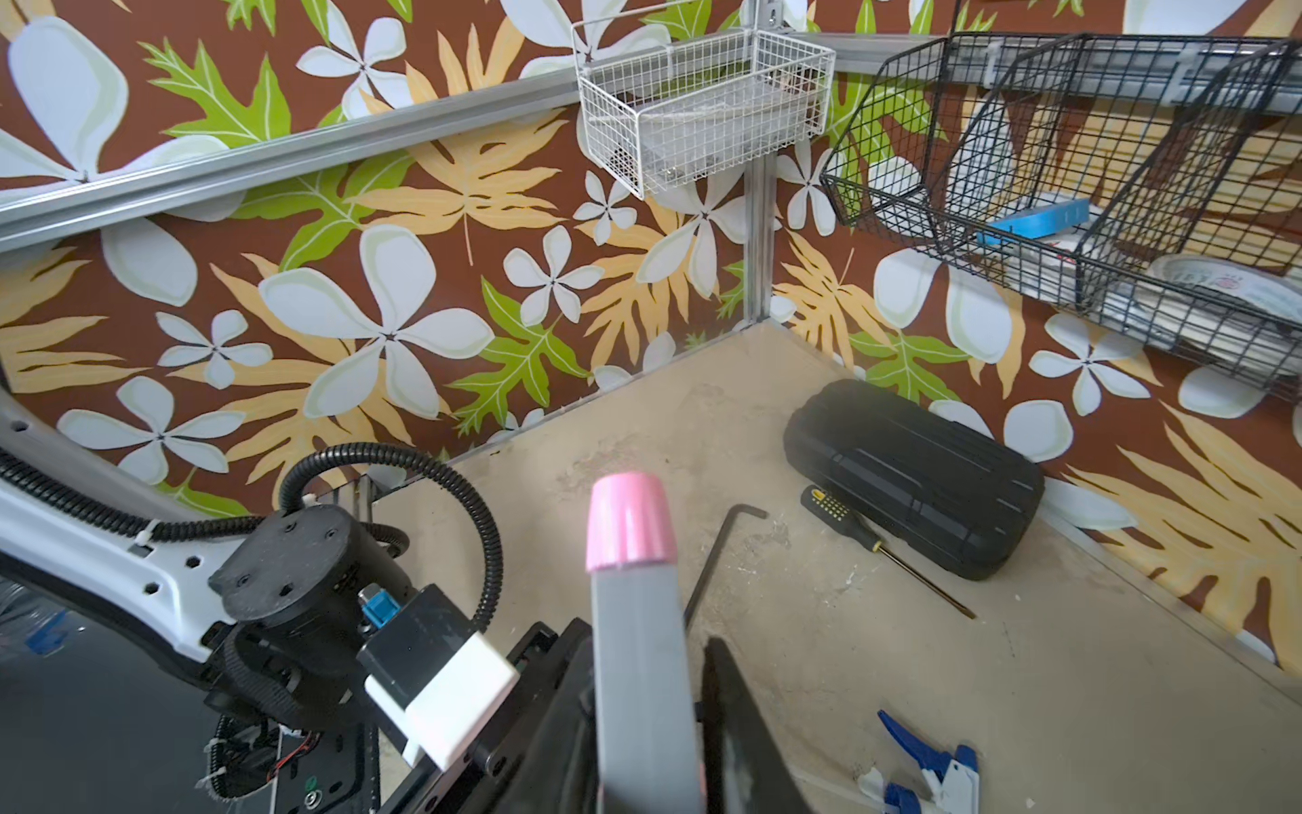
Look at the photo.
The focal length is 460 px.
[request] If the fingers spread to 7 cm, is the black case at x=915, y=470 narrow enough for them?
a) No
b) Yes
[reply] a
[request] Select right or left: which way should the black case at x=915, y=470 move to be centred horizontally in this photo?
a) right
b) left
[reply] b
